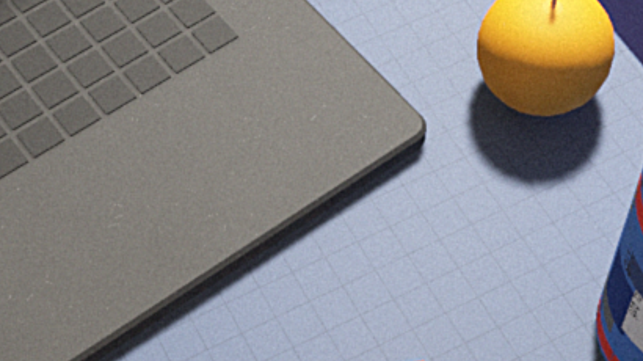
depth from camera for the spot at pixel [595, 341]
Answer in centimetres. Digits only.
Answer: 54.9
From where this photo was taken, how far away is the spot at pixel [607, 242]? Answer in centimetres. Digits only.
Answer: 57.4
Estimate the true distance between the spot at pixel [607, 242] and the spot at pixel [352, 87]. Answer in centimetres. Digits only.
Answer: 13.3
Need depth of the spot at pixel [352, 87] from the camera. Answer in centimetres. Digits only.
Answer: 60.7
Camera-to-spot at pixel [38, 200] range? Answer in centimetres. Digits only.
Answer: 57.8
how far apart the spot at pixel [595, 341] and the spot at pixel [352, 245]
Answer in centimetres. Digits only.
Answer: 10.9
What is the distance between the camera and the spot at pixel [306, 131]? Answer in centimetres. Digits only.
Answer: 59.4
